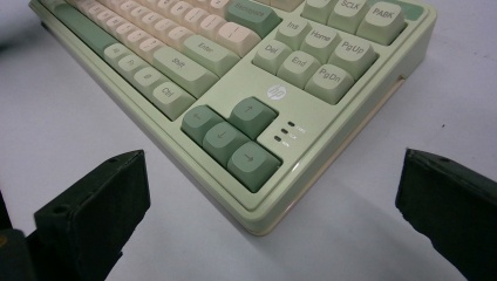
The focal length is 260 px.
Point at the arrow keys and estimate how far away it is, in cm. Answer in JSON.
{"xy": [231, 137], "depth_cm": 11.8}
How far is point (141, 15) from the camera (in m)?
0.197
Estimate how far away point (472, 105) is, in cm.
13.6
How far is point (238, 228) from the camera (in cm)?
12.4
